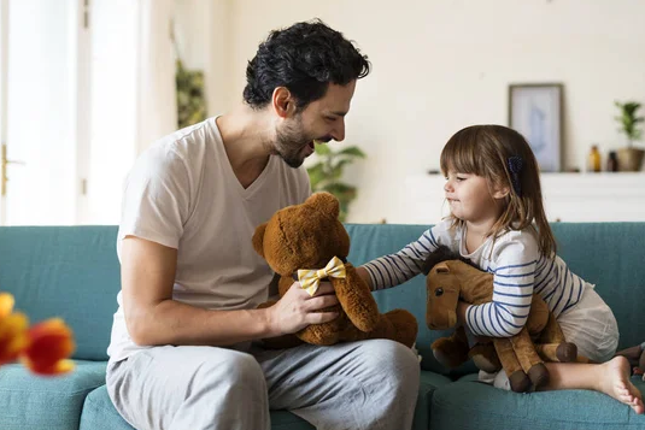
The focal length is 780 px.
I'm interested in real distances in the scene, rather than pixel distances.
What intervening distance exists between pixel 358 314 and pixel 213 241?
0.39m

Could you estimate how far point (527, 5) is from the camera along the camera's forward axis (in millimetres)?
6612

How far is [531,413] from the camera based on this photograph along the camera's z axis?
1.59 metres

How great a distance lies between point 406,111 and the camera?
684 centimetres

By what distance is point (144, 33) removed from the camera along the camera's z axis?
19.4ft

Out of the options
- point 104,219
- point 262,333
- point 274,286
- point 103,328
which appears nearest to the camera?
point 262,333

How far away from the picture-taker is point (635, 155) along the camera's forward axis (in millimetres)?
6160

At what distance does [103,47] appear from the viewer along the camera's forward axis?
5522 millimetres

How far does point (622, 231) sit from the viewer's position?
2.15m

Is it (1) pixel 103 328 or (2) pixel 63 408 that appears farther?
(1) pixel 103 328

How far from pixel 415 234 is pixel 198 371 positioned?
0.97m

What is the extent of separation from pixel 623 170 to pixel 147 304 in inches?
214

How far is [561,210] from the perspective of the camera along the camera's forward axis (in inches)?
246

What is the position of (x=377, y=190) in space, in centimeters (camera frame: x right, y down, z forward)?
(49, -21, 692)

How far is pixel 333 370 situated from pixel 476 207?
0.55m

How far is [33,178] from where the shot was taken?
15.3 feet

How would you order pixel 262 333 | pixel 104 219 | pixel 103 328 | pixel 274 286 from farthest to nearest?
pixel 104 219 > pixel 103 328 > pixel 274 286 > pixel 262 333

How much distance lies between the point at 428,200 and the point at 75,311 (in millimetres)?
4459

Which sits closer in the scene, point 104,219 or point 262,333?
point 262,333

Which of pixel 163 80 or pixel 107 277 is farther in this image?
pixel 163 80

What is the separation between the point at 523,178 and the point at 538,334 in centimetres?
37

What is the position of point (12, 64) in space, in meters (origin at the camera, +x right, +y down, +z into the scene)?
(-1.73, -0.84, 4.38)

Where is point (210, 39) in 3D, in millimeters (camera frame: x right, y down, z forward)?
(-982, -1542, 6835)
